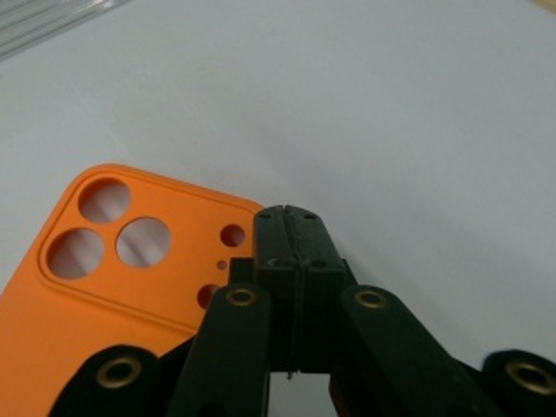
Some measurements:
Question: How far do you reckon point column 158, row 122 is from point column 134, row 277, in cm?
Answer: 7.2 centimeters.

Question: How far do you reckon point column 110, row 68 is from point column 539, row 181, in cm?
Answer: 18.6 centimeters.

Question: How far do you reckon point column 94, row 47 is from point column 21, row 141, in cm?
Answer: 5.9 centimeters.

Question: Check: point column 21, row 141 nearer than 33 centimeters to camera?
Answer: Yes.

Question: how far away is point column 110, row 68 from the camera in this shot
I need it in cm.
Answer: 16.5 centimeters.

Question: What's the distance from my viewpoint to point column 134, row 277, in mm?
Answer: 108 millimeters.

